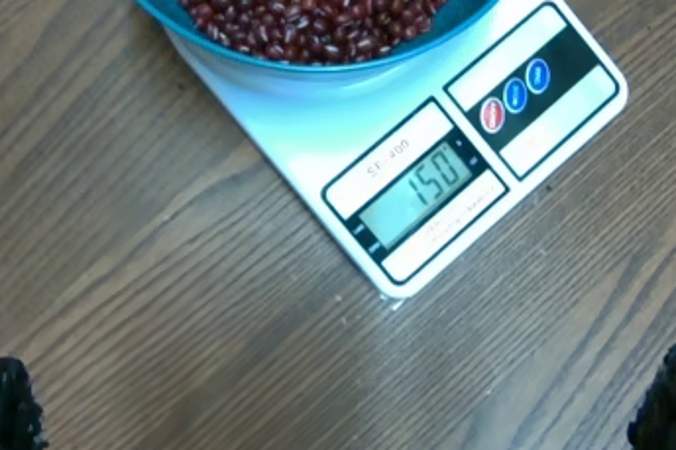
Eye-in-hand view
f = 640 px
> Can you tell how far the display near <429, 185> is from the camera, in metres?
roughly 0.285 m
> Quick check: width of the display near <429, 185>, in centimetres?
roughly 2.1 cm
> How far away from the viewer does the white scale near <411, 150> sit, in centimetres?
roughly 28.5 cm
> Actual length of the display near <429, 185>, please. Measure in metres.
roughly 0.052 m
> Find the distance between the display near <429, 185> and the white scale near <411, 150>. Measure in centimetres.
roughly 1.8 cm
